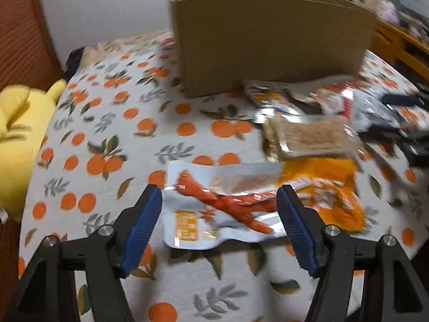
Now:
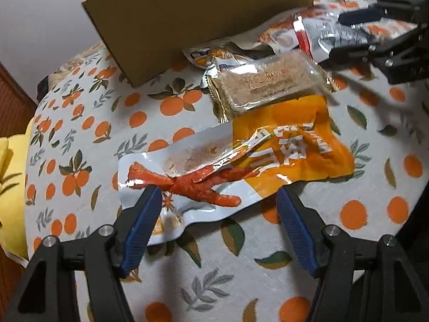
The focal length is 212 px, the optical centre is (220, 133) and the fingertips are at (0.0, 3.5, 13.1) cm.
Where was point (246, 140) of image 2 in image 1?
[289, 181]
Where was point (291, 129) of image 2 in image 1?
[327, 183]
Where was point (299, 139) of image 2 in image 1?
[332, 193]
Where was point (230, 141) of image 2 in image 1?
[276, 178]
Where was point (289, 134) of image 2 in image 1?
[325, 186]
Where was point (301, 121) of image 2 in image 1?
[334, 178]
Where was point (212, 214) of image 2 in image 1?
[246, 235]
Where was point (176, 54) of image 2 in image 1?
[235, 82]
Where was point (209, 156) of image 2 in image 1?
[255, 186]
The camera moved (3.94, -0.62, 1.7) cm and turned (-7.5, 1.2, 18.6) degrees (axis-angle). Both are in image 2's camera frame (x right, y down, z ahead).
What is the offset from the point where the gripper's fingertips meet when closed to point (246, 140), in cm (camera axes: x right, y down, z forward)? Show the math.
Same point in image 1: (289, 181)
Lens distortion: too large to triangulate
Depth ≈ 14.3 cm
Right of the camera = (x − centre x) × depth ÷ focal length = (246 − 220) × 14.3 ÷ 212 = 1.8 cm
Down from the camera = (y − centre y) × depth ÷ focal length = (140 − 133) × 14.3 ÷ 212 = 0.5 cm
From the fingertips = (right, down, depth) − fingertips = (1.8, 0.5, 14.3) − (0.0, 3.5, 13.1) = (1.8, -3.0, 1.2) cm
Is that point where the fingertips would close? no
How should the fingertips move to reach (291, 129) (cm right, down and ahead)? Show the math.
Same point in image 1: (327, 183)
Lens distortion: too large to triangulate
Depth ≈ 14.1 cm
Right of the camera ≈ 4.9 cm
Down from the camera ≈ -0.2 cm
From the fingertips = (right, down, depth) − fingertips = (4.9, -0.2, 14.1) − (0.0, 3.5, 13.1) = (4.9, -3.7, 1.0) cm
Is that point where the fingertips would close? no
